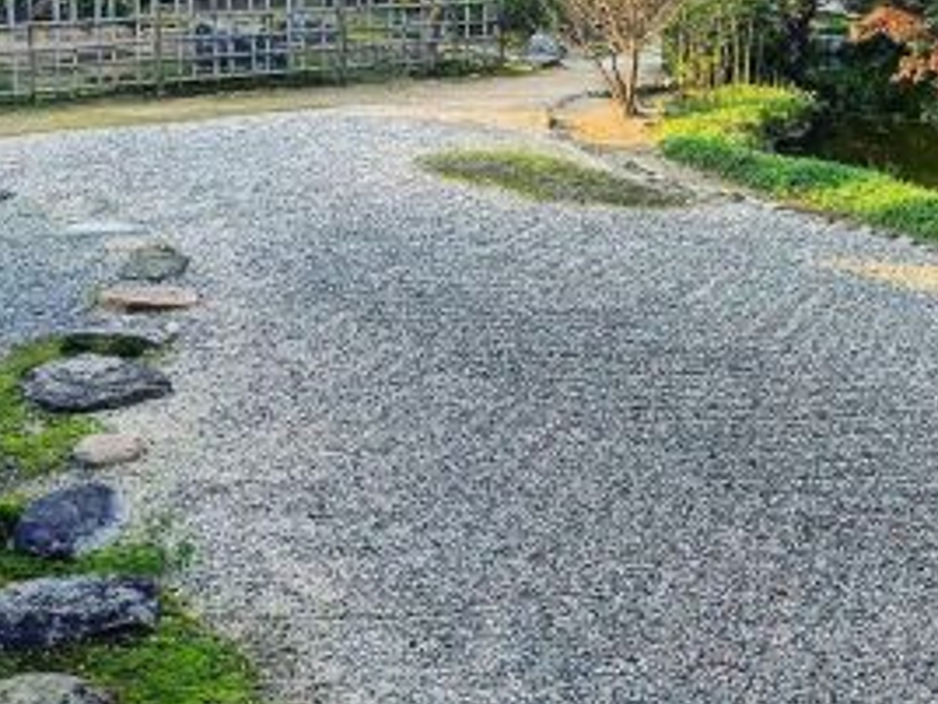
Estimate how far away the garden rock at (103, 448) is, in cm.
573.8
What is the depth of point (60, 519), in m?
5.035
